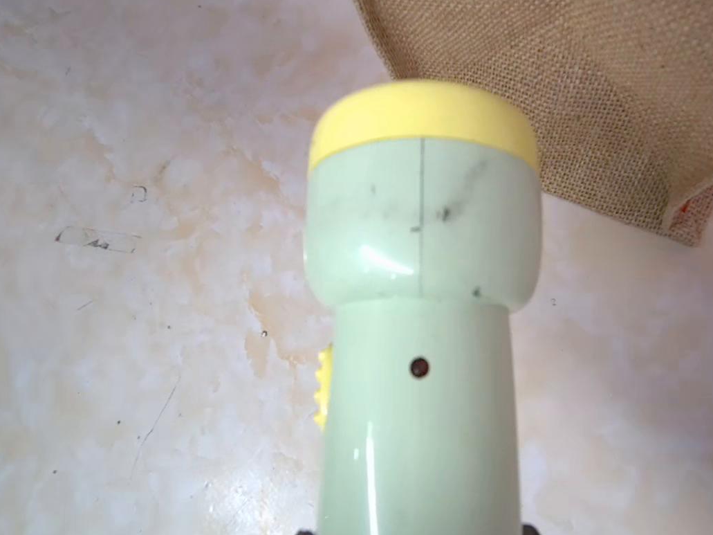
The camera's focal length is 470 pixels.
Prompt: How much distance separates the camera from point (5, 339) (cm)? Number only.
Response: 35

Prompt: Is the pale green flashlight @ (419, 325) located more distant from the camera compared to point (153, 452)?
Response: no

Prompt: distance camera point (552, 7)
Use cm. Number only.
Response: 18

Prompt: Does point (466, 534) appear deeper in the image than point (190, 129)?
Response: no

